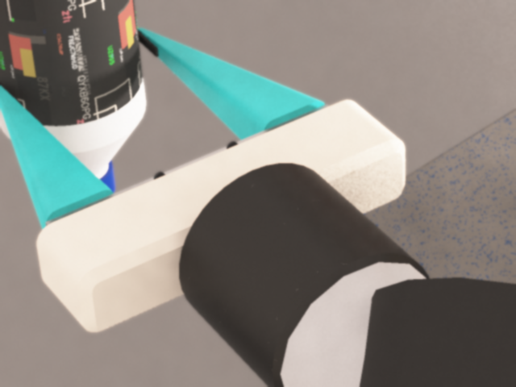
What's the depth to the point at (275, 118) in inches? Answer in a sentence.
From the viewpoint of this photo, the point at (275, 118) is 32.7 inches away.
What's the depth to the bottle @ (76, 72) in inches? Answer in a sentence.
From the viewpoint of this photo, the bottle @ (76, 72) is 34.1 inches away.
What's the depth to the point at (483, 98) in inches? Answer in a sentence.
From the viewpoint of this photo, the point at (483, 98) is 86.3 inches away.
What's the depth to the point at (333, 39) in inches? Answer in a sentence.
From the viewpoint of this photo, the point at (333, 39) is 88.3 inches away.
